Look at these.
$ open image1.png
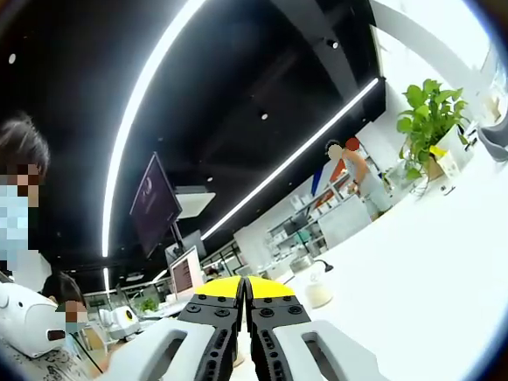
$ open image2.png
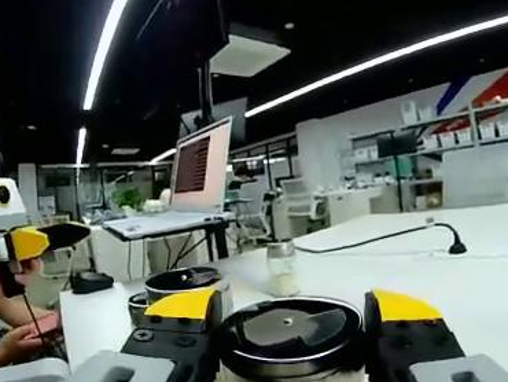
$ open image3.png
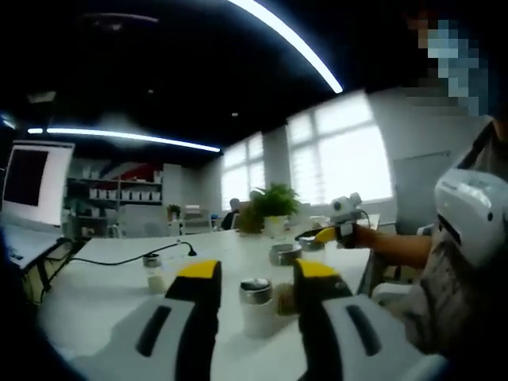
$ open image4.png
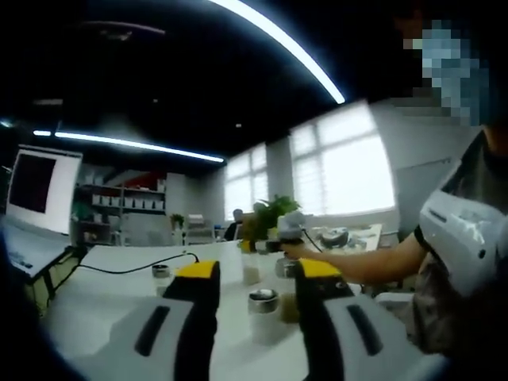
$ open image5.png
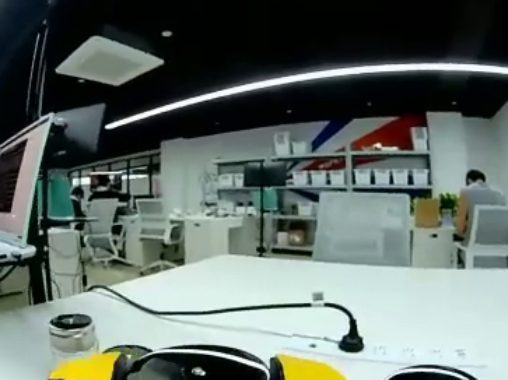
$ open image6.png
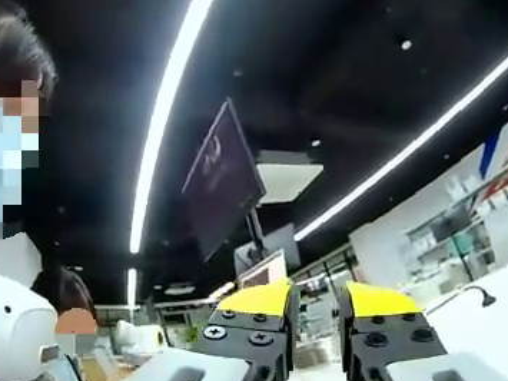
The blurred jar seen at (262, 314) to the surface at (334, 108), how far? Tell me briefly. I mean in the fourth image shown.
It's about 3.14 metres.
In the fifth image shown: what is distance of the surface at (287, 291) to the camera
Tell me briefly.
Depth: 0.63 metres.
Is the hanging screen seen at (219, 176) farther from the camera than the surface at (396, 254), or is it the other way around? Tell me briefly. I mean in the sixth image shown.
The surface at (396, 254), by depth.
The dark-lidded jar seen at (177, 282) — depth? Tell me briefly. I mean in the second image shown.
Looks like 0.17 metres.
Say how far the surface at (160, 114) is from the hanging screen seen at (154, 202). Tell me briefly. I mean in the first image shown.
About 1.74 metres.
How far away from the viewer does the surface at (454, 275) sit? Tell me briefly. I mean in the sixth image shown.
Approximately 3.43 metres.
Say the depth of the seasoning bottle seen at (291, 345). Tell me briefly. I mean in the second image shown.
It's about 0.08 metres away.
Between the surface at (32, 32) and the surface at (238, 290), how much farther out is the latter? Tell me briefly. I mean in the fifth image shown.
The surface at (238, 290) is 0.30 metres farther back.
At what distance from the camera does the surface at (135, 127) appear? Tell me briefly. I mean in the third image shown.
The camera is 3.00 metres from the surface at (135, 127).
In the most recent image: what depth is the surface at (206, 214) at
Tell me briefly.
1.19 metres from the camera.
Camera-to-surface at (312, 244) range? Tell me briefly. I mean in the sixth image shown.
That's 5.85 metres.
